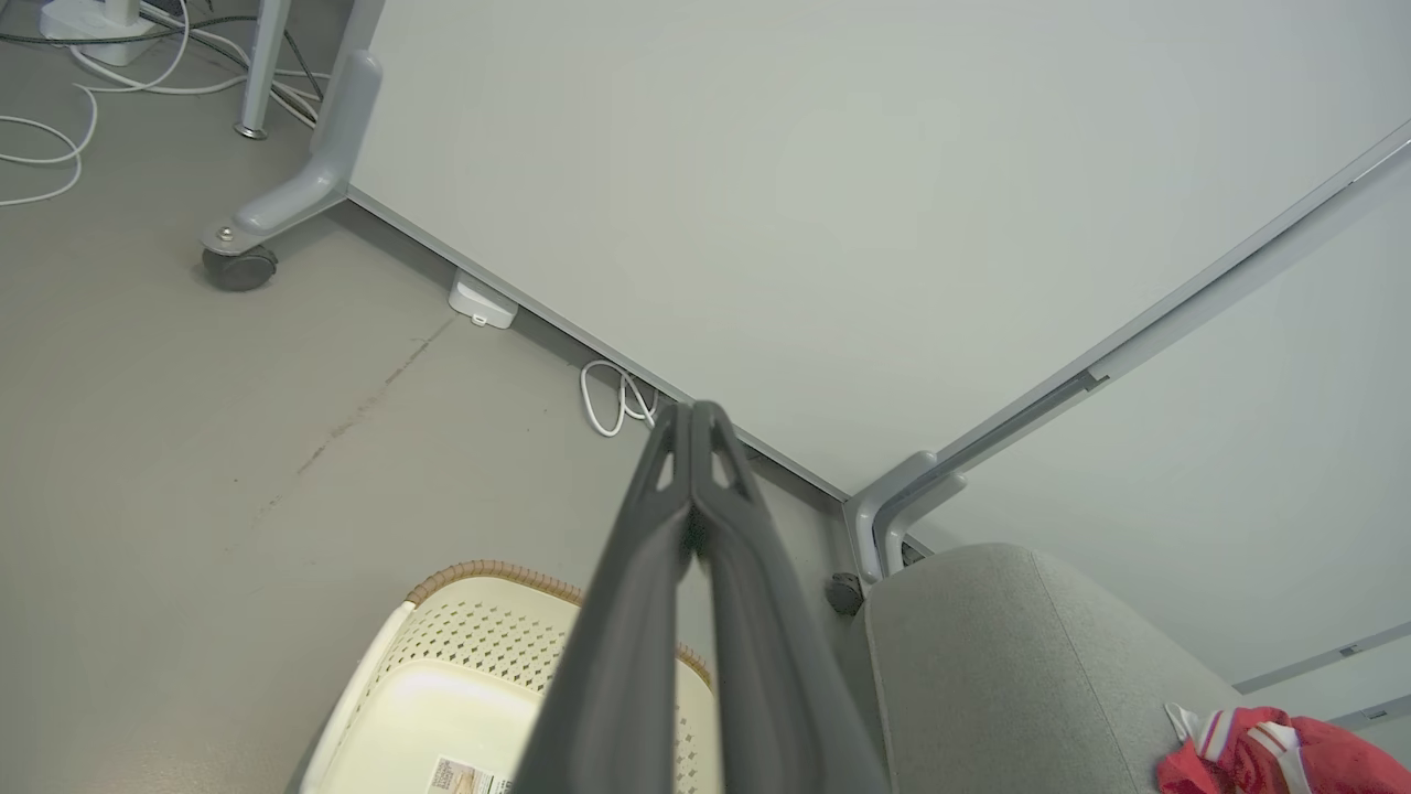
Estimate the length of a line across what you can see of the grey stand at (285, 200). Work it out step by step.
Real size ≈ 29.1 cm
Edge pixels: (218, 284), (379, 84)
Apparent size = sqrt((379 - 218)^2 + (284 - 84)^2) = 257 px
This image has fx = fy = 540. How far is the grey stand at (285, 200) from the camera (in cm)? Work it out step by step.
Distance = focal length * real size / apparent size = 540 * 29.1 / 257 = 61.1 cm
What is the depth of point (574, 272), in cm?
74.6
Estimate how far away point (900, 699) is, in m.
0.596
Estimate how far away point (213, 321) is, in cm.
55.0
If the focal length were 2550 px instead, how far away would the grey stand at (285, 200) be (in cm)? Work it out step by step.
Distance = focal length * real size / apparent size = 2550 * 29.1 / 257 = 288.7 cm
